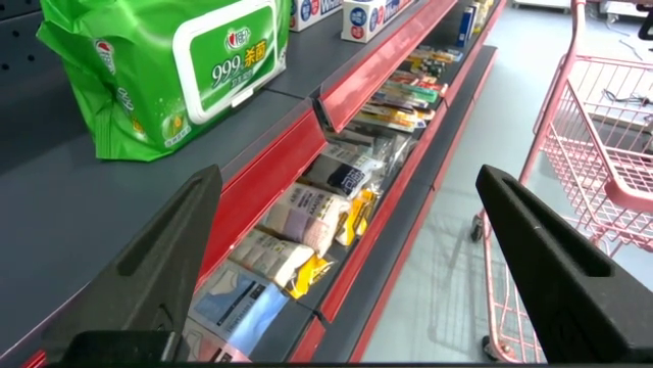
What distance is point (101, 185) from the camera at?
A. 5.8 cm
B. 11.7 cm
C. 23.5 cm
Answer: C
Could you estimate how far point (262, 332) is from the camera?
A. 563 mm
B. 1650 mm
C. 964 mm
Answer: A
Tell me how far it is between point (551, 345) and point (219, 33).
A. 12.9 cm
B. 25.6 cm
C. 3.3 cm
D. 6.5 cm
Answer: B
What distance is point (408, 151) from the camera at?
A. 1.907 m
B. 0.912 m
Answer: B
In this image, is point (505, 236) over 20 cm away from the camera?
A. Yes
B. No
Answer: B
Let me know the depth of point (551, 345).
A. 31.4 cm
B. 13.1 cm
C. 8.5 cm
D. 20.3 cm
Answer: C
